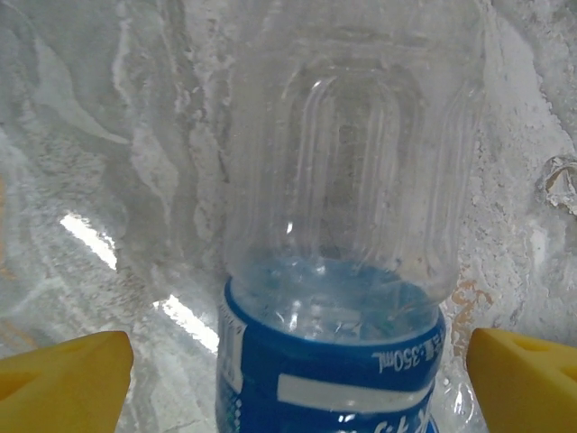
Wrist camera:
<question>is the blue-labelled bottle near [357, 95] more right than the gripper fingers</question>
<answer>Yes.</answer>
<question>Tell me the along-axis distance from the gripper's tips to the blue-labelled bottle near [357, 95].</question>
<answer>Roughly 6.3 centimetres.</answer>
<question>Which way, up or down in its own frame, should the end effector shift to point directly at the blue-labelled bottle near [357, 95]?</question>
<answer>Up.</answer>
